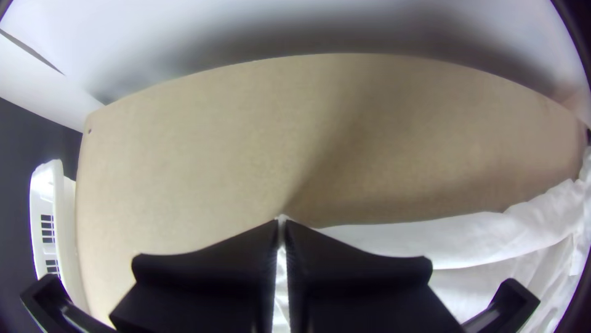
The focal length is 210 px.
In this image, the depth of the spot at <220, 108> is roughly 13.9 centimetres.
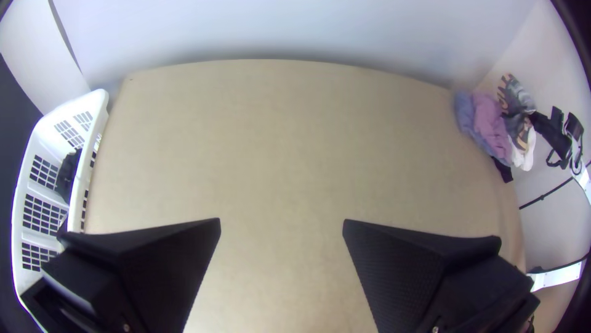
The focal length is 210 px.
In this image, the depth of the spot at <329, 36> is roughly 55.3 centimetres.
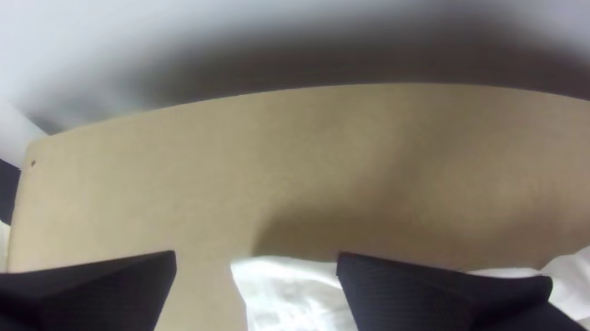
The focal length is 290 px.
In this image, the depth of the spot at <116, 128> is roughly 18.7 centimetres.
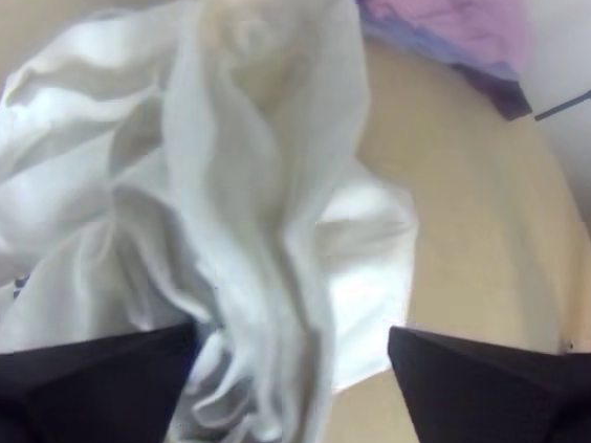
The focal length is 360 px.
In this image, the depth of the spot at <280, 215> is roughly 12.0 centimetres.
